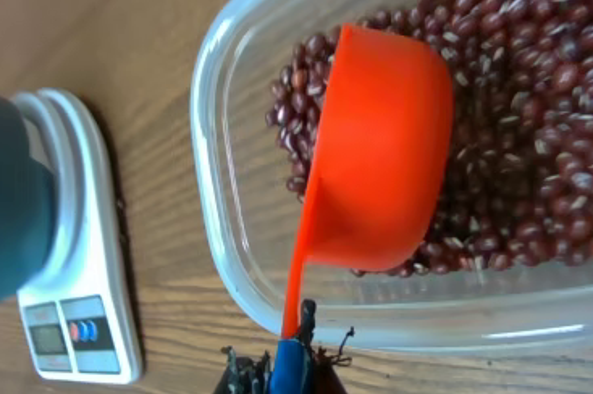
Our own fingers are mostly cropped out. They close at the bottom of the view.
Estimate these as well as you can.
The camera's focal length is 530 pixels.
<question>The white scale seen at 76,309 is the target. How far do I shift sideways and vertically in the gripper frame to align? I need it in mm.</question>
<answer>159 millimeters to the left / 158 millimeters down.</answer>
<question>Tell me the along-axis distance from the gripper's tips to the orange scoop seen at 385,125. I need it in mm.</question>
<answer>41 millimeters.</answer>
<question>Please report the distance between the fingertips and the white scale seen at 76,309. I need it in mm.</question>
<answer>324 millimeters.</answer>
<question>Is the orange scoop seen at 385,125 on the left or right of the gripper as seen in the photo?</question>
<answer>Right.</answer>
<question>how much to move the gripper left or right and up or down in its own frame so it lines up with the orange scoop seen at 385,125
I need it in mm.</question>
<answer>20 millimeters to the right / 37 millimeters up.</answer>
